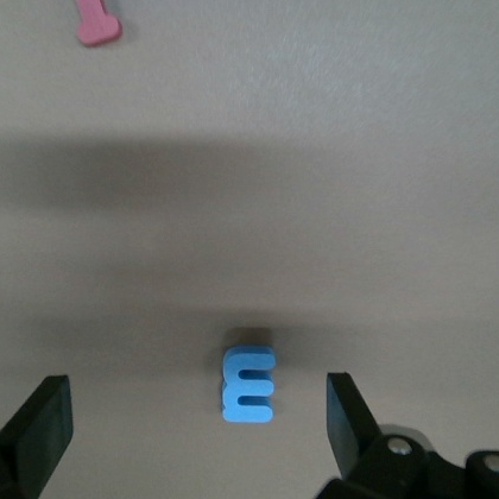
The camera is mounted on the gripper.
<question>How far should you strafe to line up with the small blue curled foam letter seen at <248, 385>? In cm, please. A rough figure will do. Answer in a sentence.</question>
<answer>The left/right gap between the gripper fingers and the small blue curled foam letter seen at <248, 385> measures 2cm right.</answer>
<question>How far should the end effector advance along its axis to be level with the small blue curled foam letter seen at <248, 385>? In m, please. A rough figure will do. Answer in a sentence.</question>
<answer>The small blue curled foam letter seen at <248, 385> lies ahead of the gripper tips, along the gripper axis, by 0.04m.</answer>
